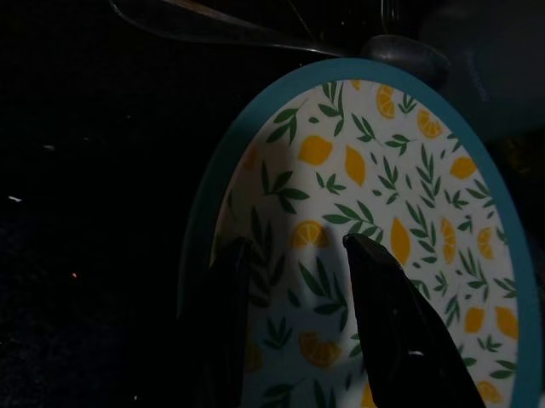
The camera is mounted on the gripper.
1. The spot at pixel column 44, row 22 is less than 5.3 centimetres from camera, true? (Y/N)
N
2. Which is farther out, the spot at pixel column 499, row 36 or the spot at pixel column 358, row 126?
the spot at pixel column 499, row 36
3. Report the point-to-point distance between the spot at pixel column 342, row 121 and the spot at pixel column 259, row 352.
approximately 10.0 centimetres
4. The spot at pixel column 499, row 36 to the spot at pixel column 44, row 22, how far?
approximately 22.2 centimetres
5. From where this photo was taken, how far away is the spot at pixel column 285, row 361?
approximately 11.7 centimetres
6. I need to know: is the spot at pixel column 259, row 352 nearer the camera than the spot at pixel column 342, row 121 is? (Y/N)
Y
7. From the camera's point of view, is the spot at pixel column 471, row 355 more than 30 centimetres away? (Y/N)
N
